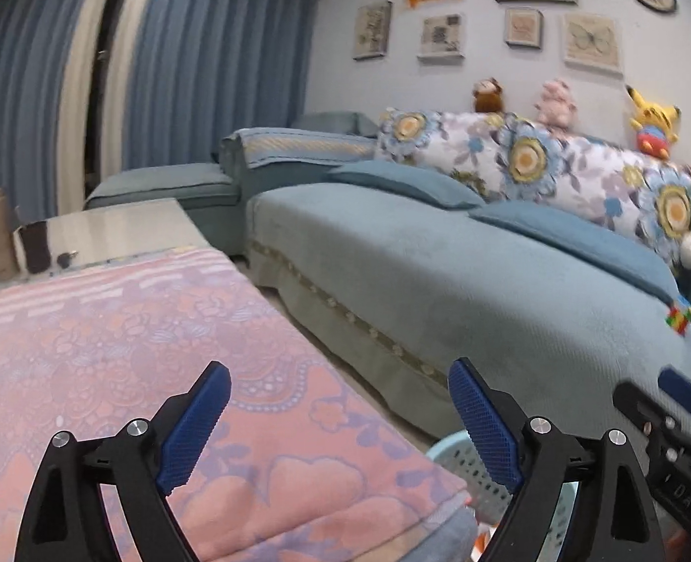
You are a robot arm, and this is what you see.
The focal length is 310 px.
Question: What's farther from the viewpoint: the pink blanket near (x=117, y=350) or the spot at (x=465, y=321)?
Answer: the spot at (x=465, y=321)

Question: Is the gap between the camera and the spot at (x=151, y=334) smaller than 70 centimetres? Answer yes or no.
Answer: yes

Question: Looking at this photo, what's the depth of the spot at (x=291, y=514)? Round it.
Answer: 15 centimetres

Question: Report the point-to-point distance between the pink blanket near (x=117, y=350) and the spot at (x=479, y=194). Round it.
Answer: 115 centimetres

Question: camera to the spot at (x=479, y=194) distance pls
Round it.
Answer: 103 centimetres

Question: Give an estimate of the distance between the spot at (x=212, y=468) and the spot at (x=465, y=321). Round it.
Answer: 46 centimetres

